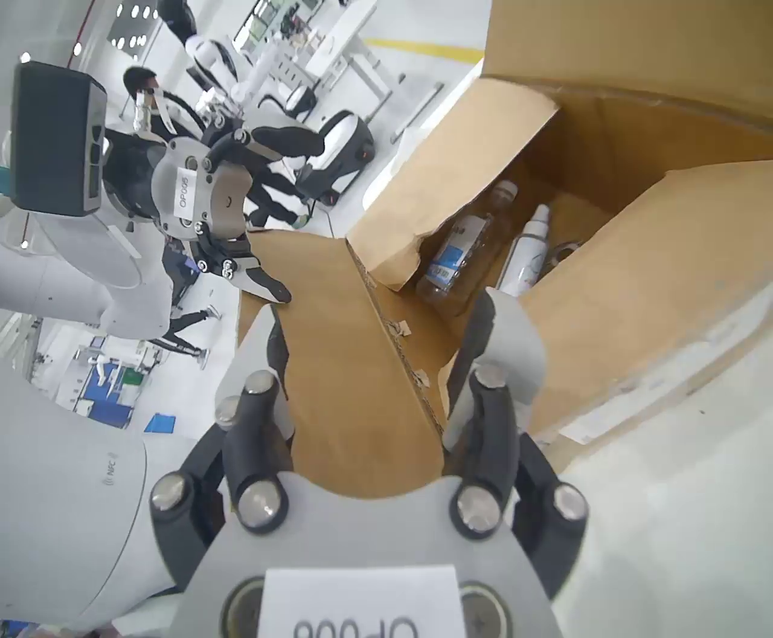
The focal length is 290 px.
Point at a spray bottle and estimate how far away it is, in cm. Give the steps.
Location: (525, 248)
Opposite edges: (513, 243), (545, 257)
Apparent size = √((545 − 513)² + (257 − 243)²) = 35 px
Physical size ≈ 3.8 cm
Distance = focal length × physical size ÷ apparent size = 290 × 3.8 ÷ 35 = 31.5 cm
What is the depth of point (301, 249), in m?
0.317
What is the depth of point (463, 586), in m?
0.046
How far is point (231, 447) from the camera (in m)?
0.067
